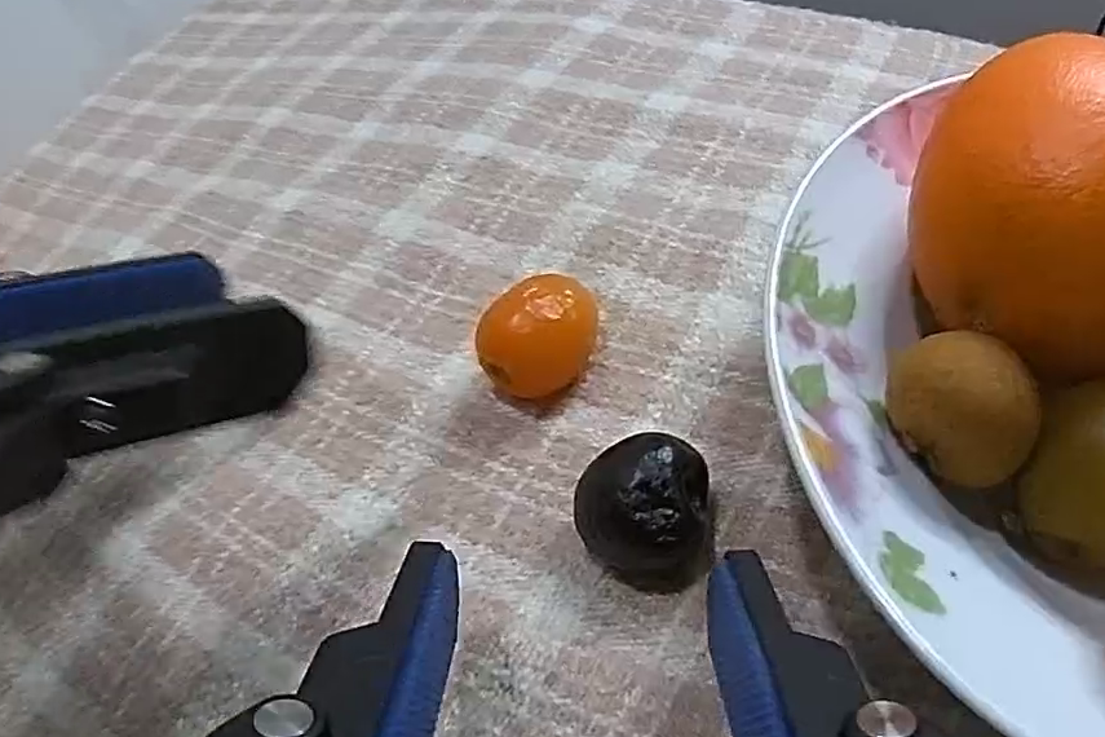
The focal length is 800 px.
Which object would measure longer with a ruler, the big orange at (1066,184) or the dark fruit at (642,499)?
The big orange.
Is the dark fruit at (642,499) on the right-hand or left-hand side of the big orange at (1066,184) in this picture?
Left.
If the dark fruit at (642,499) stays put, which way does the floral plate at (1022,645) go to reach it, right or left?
Left.
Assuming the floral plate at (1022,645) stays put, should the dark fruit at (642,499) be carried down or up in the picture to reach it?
Down.
